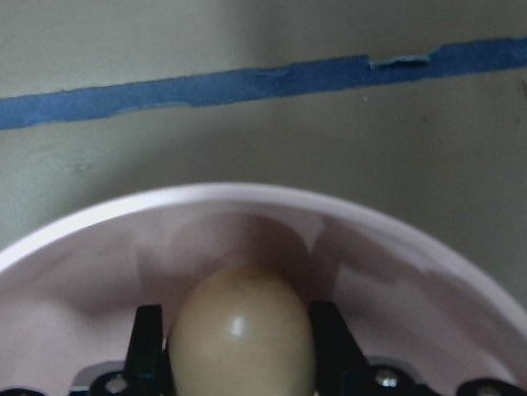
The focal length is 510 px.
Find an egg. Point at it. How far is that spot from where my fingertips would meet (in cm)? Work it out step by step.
Where the fingertips would meet: pixel (234, 336), depth ≈ 16.0 cm
Egg: pixel (239, 339), depth ≈ 13.2 cm
Ahead = object depth - fingertip depth = 13.2 - 16.0 = -2.8 cm
Right of the fingertips ≈ -0.1 cm
Down from the fingertips ≈ -0.9 cm
Distance = √(ahead² + right² + down²) = √((-2.8)² + (-0.1)² + (-0.9)²) = 2.9 cm
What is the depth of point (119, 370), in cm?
12.1
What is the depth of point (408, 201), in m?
0.16
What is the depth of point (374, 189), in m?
0.16
